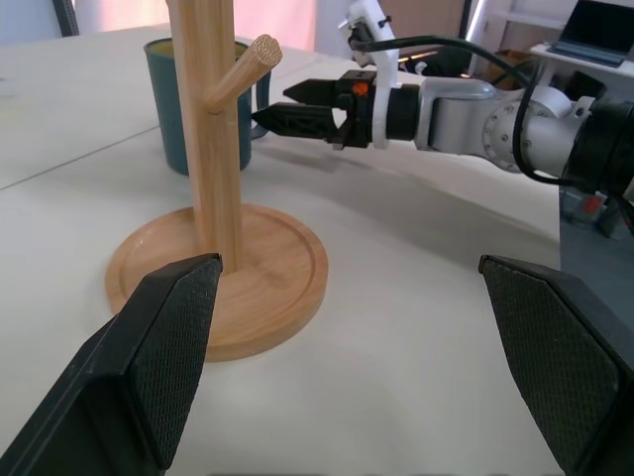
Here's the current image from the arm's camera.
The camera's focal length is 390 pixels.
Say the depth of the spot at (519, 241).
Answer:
30.8 centimeters.
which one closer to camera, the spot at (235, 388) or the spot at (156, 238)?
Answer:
The spot at (235, 388).
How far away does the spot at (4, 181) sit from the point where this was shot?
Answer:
30.0 centimeters.
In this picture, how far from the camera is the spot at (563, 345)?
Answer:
6.9 centimeters.
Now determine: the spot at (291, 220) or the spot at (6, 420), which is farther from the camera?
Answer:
The spot at (291, 220).
